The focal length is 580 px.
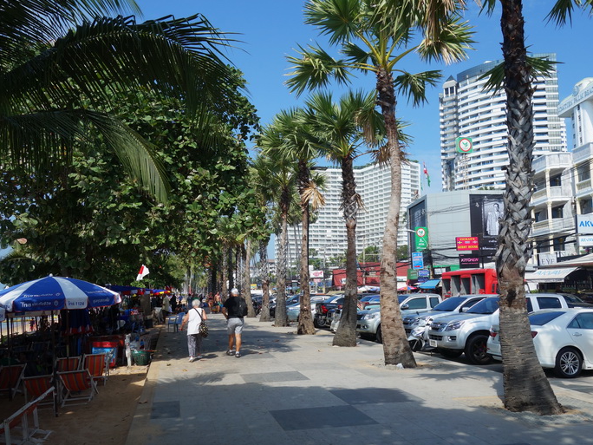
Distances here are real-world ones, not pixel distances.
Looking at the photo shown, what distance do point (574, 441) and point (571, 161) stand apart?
4914 cm

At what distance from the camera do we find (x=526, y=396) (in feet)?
26.8

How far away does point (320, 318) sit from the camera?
91.9 ft

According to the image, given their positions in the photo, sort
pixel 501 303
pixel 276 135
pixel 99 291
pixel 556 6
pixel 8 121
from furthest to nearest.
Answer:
pixel 276 135
pixel 99 291
pixel 556 6
pixel 501 303
pixel 8 121

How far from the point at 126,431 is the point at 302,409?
2576 millimetres

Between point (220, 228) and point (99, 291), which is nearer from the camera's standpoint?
point (99, 291)

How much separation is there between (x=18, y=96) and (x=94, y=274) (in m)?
11.9

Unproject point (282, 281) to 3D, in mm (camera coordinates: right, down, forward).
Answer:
(-732, 3015, 29655)

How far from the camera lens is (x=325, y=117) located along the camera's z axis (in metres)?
17.2

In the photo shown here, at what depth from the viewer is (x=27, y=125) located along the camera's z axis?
5775 mm

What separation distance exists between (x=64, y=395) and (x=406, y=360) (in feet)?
23.2

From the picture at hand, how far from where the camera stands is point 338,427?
24.7 ft

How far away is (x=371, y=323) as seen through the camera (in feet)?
69.7

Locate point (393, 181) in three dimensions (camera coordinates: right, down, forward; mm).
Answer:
(2250, -948, 13513)

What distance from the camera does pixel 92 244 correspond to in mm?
15628

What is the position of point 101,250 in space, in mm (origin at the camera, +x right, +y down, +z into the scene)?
(-5851, 835, 17424)

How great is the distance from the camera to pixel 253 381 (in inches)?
451

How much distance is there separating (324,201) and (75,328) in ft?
34.9

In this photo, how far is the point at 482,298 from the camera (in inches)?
707

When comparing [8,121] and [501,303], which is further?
[501,303]

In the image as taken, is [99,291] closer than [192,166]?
Yes

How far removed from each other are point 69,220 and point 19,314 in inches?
123

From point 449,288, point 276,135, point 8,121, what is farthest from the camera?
point 449,288
